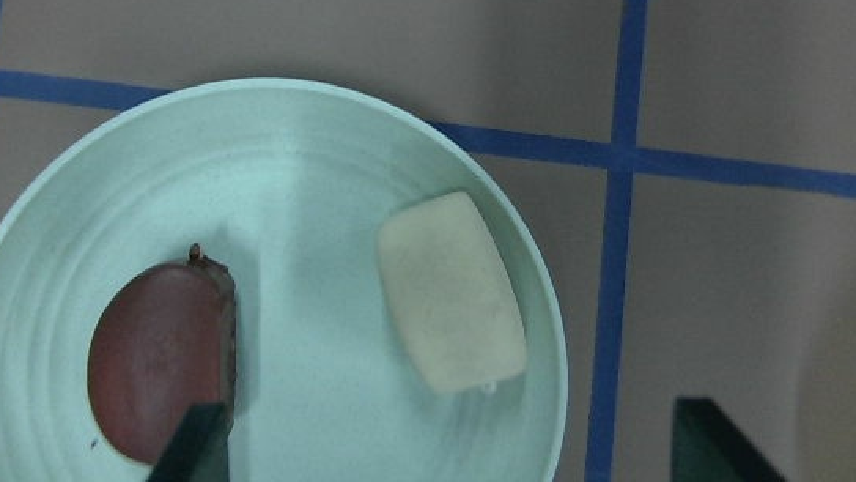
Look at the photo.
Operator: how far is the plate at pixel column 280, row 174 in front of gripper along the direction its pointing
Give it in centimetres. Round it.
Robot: around 11 cm
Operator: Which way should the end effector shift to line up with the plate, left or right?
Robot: left
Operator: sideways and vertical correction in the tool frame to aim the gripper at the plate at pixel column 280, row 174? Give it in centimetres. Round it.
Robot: 5 cm to the left, then 4 cm up
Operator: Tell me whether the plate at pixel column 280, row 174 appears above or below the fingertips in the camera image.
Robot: above
